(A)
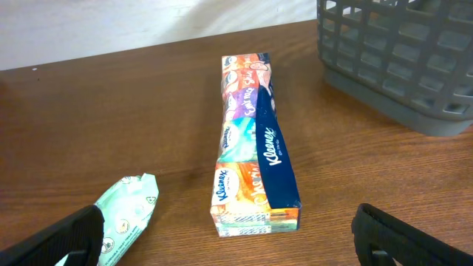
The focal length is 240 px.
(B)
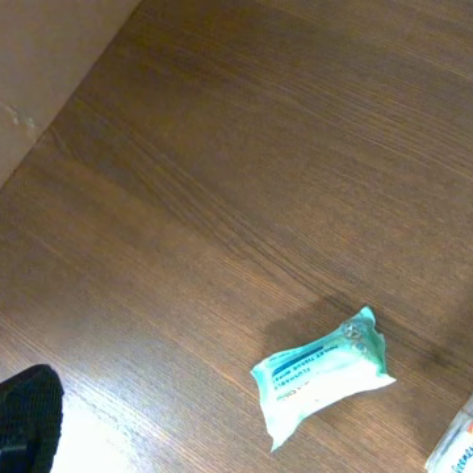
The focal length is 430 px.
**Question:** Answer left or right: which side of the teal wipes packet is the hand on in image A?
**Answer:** right

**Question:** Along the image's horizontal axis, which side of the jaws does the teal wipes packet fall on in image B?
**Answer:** right

